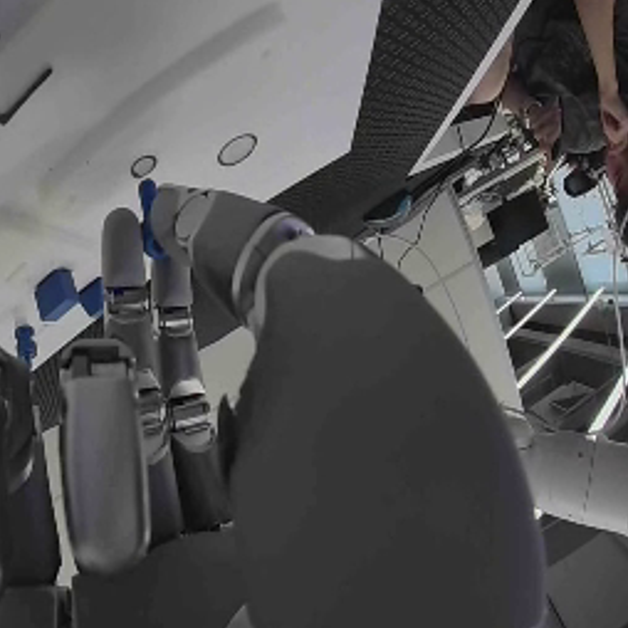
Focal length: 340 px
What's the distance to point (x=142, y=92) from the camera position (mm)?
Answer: About 94 millimeters.
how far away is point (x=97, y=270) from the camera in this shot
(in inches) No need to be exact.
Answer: About 7 inches.
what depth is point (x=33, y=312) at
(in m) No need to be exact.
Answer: About 0.17 meters.
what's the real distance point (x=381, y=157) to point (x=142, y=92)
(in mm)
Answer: About 301 millimeters.
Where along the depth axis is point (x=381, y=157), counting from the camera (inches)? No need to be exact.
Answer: About 14 inches.
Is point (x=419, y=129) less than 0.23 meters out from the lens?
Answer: No.
